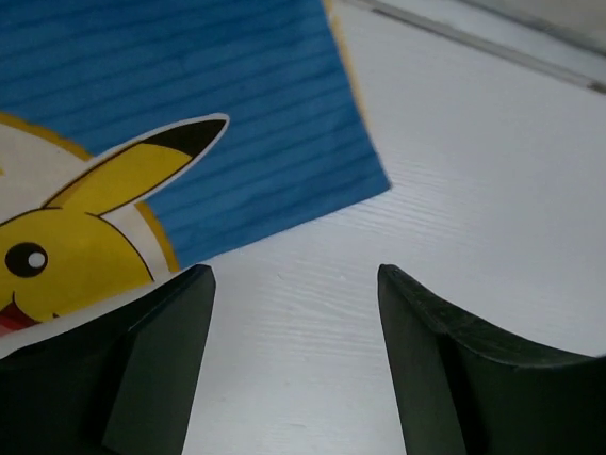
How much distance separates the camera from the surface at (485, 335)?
3.2 inches
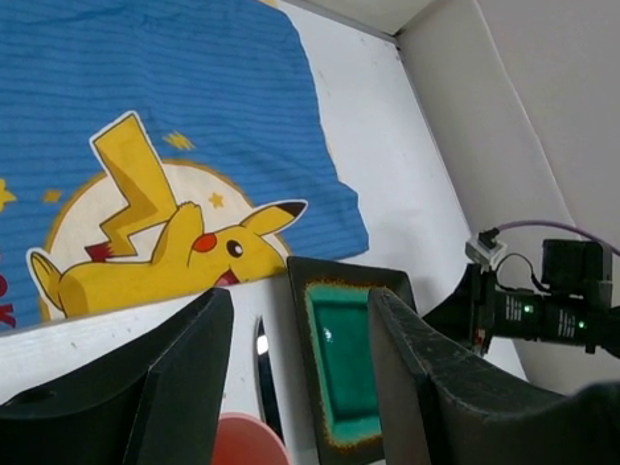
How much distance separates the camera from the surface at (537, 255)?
34.0 inches
